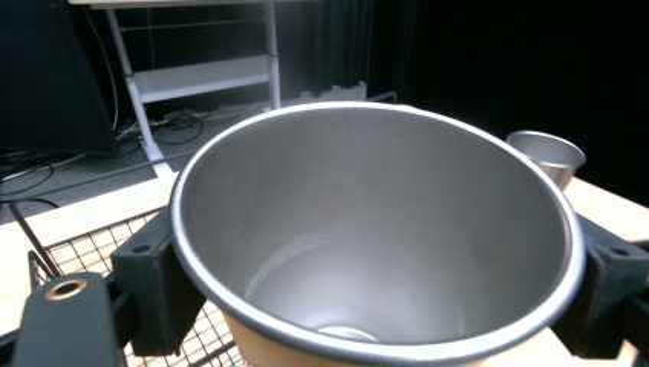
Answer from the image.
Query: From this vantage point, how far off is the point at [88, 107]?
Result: 1.37 metres
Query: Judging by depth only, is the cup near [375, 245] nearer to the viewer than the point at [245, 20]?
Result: yes
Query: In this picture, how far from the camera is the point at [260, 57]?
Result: 1.85 metres
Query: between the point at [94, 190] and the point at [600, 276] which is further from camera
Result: the point at [94, 190]
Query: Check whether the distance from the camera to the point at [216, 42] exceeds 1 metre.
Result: yes
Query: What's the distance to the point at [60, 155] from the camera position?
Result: 1.66 metres
